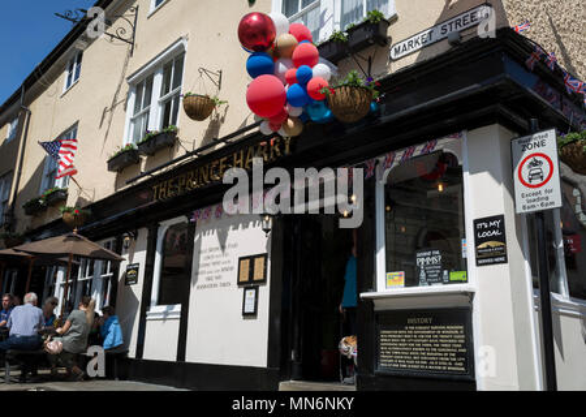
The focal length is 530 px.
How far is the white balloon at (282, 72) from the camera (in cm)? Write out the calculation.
Opposite edges: (284, 58), (284, 83)
True size ≈ 33.3 cm
Size in the image = 83 − 58 = 25 px
Distance from the camera = focal length × true size ÷ size in the image = 530 × 33.3 ÷ 25 = 706.0 cm
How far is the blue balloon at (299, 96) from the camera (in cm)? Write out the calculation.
Opposite edges: (297, 83), (297, 107)
True size ≈ 29.1 cm
Size in the image = 107 − 83 = 24 px
Distance from the camera = focal length × true size ÷ size in the image = 530 × 29.1 ÷ 24 = 642.6 cm
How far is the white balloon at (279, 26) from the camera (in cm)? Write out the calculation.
Opposite edges: (271, 12), (279, 36)
True size ≈ 33.1 cm
Size in the image = √((279 − 271)² + (36 − 12)²) = 25 px
Distance from the camera = focal length × true size ÷ size in the image = 530 × 33.1 ÷ 25 = 701.7 cm
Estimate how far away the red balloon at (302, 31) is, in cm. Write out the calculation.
Opposite edges: (288, 32), (311, 32)
True size ≈ 30.0 cm
Size in the image = 311 − 288 = 23 px
Distance from the camera = focal length × true size ÷ size in the image = 530 × 30.0 ÷ 23 = 691.3 cm
